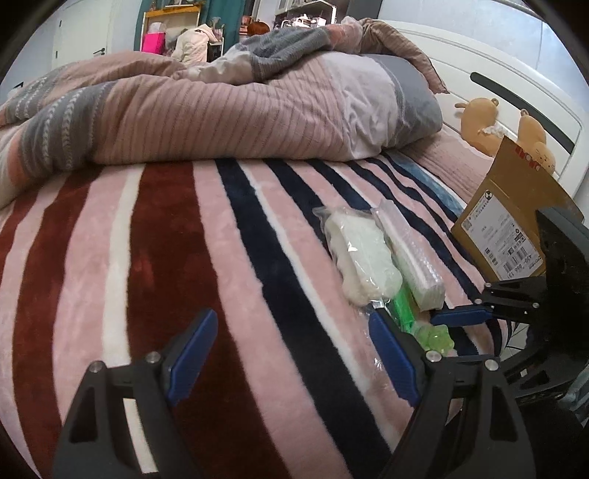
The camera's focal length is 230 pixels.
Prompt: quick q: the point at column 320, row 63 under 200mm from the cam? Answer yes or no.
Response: No.

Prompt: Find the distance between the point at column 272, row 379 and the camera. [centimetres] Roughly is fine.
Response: It's roughly 12cm from the lens.

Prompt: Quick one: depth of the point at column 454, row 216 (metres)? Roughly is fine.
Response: Approximately 0.33m.

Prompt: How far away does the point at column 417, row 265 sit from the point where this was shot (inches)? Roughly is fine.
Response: About 6in from the camera.

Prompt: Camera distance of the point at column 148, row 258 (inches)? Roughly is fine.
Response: Estimated at 6in.

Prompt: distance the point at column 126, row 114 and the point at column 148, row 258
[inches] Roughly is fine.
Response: Looks like 8in.

